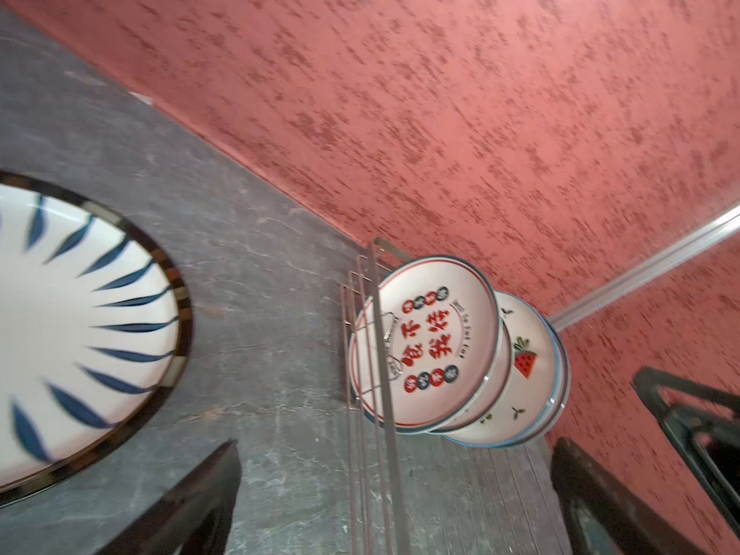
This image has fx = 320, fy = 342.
**Please report the distance between the fingertips and the blue-striped white plate @ (71,317).**
10.6 in

**Please report the distance between the fingertips and the rack @ (444,499).**
15.6 in

